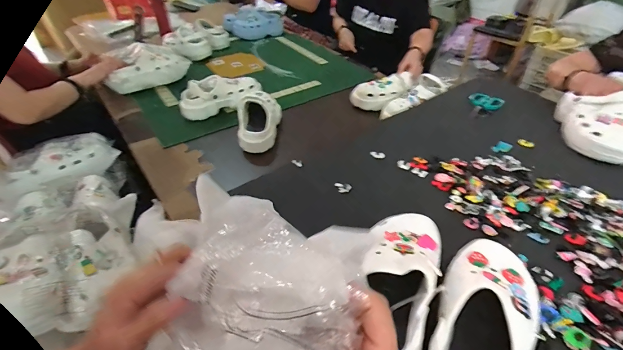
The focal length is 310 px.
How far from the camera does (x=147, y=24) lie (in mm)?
1385

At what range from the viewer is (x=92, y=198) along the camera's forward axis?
2.409 feet

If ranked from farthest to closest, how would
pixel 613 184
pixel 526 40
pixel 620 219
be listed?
pixel 526 40 → pixel 613 184 → pixel 620 219

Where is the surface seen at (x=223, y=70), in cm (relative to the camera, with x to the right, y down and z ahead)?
(-34.0, -40.8, 122.2)

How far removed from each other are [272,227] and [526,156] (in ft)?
2.488

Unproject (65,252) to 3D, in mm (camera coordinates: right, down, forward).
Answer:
(-409, 129, 522)

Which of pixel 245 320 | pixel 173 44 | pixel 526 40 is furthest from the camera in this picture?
pixel 526 40

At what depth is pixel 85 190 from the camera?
750 millimetres

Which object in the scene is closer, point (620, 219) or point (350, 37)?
point (620, 219)

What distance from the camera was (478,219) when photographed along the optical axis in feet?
1.917

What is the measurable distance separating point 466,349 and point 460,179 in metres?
0.375

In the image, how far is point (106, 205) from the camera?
0.710 metres

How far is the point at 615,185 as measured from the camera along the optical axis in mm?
691

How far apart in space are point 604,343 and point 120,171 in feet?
3.689

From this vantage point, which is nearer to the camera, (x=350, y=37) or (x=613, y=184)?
(x=613, y=184)

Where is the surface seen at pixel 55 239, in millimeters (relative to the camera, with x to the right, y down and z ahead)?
(-444, 113, 545)

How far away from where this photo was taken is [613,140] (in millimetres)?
686

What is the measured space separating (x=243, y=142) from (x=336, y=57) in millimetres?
773

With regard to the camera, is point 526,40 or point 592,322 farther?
point 526,40

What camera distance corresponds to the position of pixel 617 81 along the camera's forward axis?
2.441ft

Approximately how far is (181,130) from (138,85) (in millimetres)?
262

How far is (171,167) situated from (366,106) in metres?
0.646

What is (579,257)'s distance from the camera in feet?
1.675
